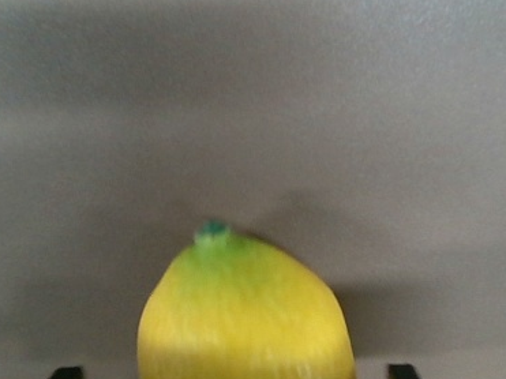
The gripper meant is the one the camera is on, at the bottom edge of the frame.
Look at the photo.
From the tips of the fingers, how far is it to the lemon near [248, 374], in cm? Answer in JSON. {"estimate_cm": 3.9}
